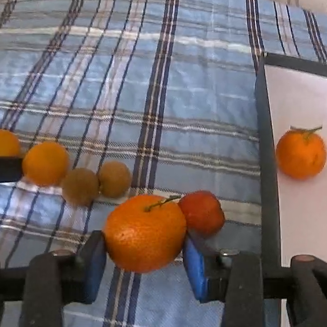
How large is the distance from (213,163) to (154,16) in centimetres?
23.6

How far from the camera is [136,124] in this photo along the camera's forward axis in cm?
28.2

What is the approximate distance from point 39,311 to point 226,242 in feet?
0.543

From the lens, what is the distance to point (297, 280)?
79 mm

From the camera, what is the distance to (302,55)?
1.222ft

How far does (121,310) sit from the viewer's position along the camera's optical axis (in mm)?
179

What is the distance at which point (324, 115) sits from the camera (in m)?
0.295

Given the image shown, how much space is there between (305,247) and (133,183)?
0.127m

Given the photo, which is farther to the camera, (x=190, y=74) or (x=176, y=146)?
(x=190, y=74)

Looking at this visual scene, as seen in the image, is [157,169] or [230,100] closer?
[157,169]

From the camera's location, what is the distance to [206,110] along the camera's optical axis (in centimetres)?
29.7

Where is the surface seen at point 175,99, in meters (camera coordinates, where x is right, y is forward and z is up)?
(0.011, 0.304, 0.057)

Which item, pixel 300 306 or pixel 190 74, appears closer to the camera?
pixel 300 306

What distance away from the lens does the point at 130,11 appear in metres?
0.405

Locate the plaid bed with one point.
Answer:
(118, 87)

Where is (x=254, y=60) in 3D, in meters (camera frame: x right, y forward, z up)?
(0.100, 0.356, 0.112)

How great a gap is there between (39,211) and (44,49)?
0.213 meters

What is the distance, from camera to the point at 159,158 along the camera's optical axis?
0.853 feet
